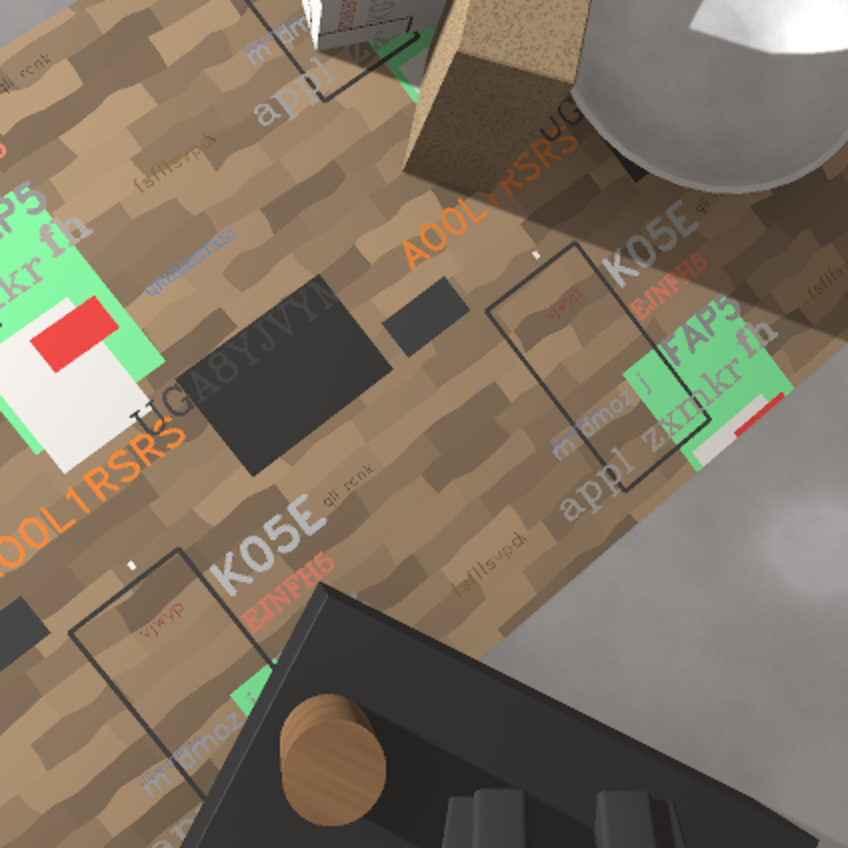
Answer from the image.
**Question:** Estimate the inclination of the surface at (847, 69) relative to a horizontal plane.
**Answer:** 58°.

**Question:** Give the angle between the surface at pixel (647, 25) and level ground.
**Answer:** 0°.

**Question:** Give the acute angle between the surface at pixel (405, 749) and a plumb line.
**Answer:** 90°.

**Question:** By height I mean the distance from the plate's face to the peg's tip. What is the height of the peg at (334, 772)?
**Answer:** 45 mm.

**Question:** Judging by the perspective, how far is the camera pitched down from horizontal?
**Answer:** 81°.

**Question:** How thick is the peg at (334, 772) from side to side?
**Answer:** 33 mm.

